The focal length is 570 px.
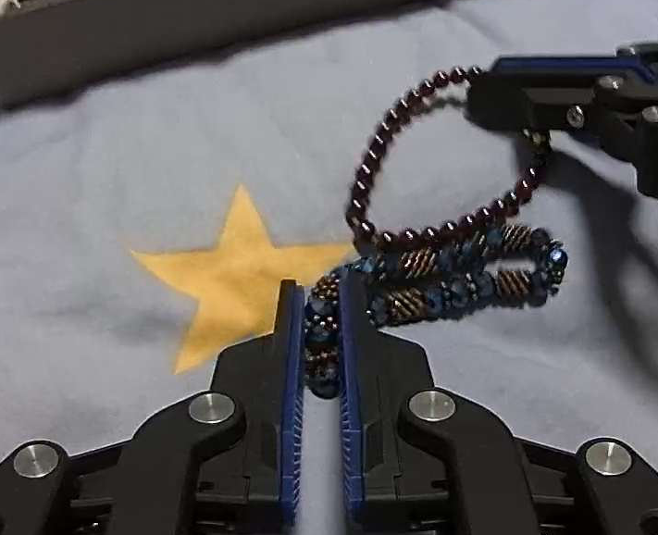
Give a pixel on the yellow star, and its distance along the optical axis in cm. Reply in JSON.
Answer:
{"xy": [232, 268], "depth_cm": 13.6}

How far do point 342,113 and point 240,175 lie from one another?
0.131 ft

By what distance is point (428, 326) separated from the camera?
134 millimetres

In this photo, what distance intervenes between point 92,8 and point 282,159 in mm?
81

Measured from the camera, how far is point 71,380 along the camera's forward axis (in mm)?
113

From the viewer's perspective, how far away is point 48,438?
0.105 metres

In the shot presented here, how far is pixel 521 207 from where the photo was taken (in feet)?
0.495

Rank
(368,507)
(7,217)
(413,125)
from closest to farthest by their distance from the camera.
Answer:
(368,507) → (7,217) → (413,125)

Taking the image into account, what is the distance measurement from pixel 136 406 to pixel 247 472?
46mm

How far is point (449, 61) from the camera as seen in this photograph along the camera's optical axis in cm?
18.8

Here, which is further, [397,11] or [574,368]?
[397,11]

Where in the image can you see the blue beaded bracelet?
[454,273]

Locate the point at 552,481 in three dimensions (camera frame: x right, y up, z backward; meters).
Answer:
(0.032, -0.033, -0.076)

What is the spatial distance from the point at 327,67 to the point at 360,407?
130mm

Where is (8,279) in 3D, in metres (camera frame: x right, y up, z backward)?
(-0.078, -0.006, -0.125)

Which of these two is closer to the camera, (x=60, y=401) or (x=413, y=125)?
(x=60, y=401)

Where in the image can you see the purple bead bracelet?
(390,157)

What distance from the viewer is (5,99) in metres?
0.166

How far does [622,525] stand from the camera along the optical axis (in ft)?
0.200

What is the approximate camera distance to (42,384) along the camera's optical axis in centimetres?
11.1
